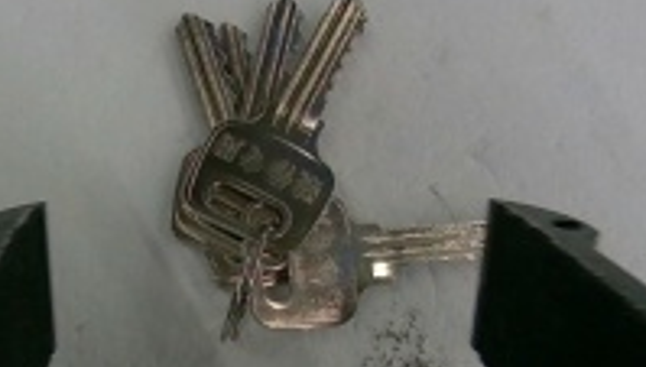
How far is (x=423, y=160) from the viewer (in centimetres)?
14.3

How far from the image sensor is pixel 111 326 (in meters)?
0.125

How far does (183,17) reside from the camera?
137 millimetres

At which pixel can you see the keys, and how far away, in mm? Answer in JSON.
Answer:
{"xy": [258, 215], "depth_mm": 125}

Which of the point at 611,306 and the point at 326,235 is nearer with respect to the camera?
the point at 611,306

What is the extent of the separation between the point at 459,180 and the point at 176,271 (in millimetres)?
57

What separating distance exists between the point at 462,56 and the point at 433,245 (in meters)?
0.040

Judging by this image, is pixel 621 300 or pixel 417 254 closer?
pixel 621 300

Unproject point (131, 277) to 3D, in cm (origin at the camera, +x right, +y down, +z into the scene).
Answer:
(-3.6, 1.8, 12.7)

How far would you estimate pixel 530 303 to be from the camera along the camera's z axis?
91mm

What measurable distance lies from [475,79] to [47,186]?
0.086m

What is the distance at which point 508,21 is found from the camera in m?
0.152

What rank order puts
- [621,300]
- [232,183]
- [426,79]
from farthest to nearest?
1. [426,79]
2. [232,183]
3. [621,300]

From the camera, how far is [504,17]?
15.2cm

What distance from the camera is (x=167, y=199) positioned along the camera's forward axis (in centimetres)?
13.2

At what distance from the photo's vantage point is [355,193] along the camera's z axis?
13.9 cm

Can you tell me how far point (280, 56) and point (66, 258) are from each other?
0.056 meters

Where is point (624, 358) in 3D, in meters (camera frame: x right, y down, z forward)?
(0.029, 0.018, 0.076)
